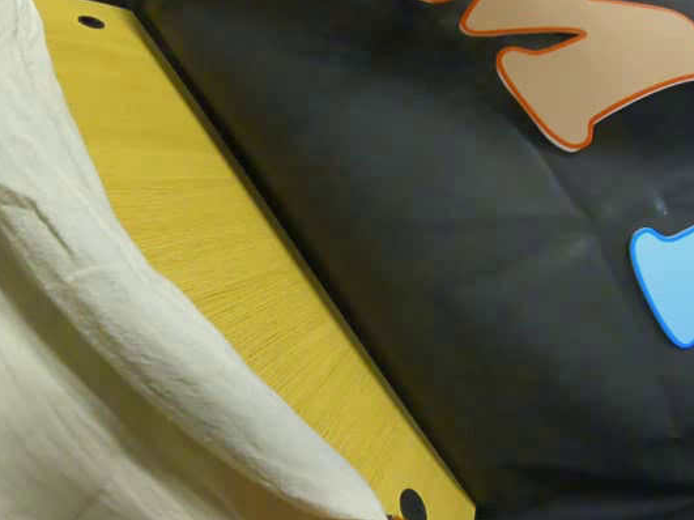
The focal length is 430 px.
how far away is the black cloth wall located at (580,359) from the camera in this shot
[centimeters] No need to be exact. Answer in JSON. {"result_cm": 43}
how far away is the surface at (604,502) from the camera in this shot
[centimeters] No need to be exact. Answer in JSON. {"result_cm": 46}
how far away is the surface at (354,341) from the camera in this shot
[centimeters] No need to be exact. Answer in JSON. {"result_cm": 55}
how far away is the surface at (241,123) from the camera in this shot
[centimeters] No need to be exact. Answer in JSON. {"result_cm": 53}
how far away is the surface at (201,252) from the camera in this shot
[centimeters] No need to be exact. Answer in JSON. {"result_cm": 40}
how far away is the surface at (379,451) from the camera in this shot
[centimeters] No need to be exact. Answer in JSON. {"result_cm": 43}
